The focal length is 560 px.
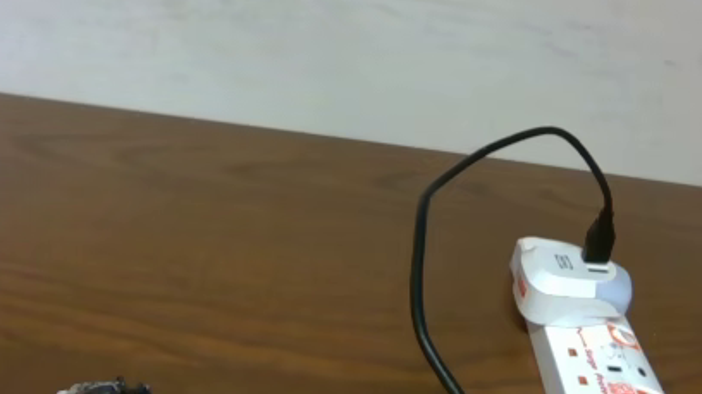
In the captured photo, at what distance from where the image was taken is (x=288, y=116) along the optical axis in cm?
62.2

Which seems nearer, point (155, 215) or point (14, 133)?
point (155, 215)

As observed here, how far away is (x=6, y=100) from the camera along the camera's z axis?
2.089ft

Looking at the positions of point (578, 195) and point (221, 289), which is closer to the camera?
point (221, 289)

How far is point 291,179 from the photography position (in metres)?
0.524

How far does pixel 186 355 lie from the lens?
32.3cm

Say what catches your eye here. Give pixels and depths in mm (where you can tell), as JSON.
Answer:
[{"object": "black cable", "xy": [422, 329]}, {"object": "socket", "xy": [608, 391], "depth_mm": 277}]

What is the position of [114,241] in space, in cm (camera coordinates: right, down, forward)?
(-16.8, 3.3, 41.7)

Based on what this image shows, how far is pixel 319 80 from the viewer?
600 mm

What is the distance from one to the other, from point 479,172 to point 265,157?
0.215m

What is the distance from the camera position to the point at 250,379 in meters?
0.309

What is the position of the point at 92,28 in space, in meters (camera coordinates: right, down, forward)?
(-0.257, -0.168, 0.597)

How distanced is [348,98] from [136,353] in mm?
363

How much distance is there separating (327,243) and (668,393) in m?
0.257

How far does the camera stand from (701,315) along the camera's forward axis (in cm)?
38.7

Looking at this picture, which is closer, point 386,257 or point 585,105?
point 386,257

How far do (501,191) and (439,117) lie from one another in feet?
0.394

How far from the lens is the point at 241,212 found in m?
0.467
